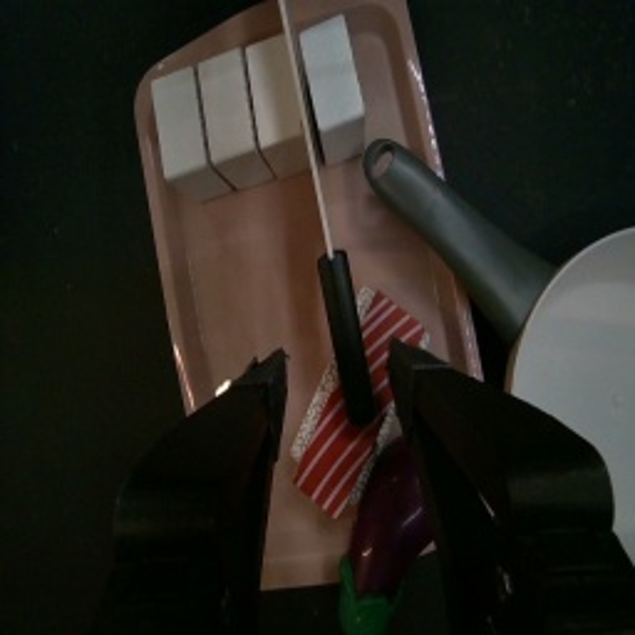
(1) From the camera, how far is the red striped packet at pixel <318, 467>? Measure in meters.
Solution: 0.17 meters
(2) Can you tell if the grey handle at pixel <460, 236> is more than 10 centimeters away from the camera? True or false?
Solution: true
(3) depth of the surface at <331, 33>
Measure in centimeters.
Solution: 17 centimeters
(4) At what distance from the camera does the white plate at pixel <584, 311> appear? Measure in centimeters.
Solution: 18 centimeters
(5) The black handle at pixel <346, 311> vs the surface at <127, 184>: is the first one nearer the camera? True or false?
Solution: true
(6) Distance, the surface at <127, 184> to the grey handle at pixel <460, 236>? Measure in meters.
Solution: 0.18 meters
